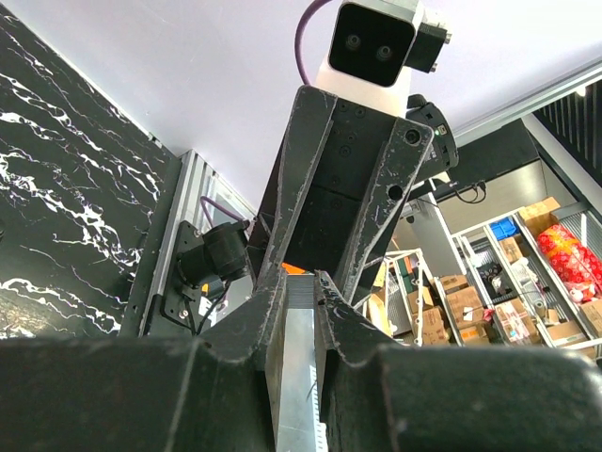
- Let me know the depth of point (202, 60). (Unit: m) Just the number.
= 0.675
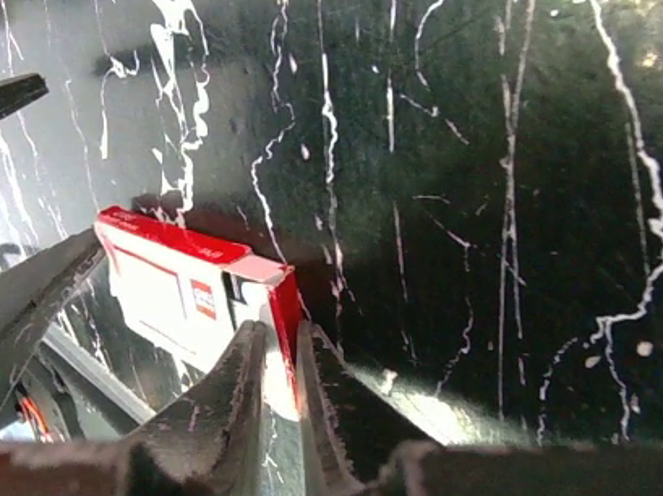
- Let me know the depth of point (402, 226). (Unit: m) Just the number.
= 0.116
